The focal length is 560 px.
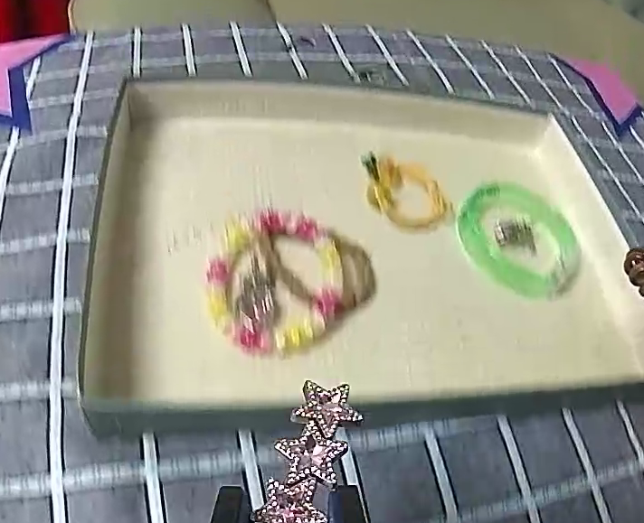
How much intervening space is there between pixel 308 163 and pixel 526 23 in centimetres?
71.3

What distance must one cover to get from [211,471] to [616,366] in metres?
0.224

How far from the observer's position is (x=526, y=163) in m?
0.380

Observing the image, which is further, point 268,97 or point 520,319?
point 268,97

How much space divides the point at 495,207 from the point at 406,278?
0.305 ft

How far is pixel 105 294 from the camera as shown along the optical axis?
0.234 metres

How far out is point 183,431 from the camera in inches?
8.17

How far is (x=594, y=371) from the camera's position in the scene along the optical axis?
27.2cm

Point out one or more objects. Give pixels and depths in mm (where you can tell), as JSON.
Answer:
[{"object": "cream tray", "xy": [194, 416], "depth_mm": 194}, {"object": "green bangle", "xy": [520, 240]}, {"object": "pink star hair clip", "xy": [314, 457], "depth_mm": 123}, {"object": "beaded bracelet", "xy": [280, 294]}]

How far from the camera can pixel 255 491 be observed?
0.665 feet

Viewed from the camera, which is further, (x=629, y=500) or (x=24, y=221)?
(x=24, y=221)

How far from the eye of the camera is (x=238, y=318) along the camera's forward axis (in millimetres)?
242

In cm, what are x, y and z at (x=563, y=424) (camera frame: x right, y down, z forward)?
(12.0, 7.6, 24.8)

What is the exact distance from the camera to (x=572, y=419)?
251 millimetres

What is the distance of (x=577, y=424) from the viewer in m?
0.250

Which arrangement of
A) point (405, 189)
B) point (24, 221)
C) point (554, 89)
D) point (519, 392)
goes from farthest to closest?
point (554, 89) > point (405, 189) > point (24, 221) > point (519, 392)

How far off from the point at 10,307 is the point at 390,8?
717 millimetres

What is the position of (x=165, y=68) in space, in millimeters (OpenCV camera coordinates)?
(-110, -145, 381)
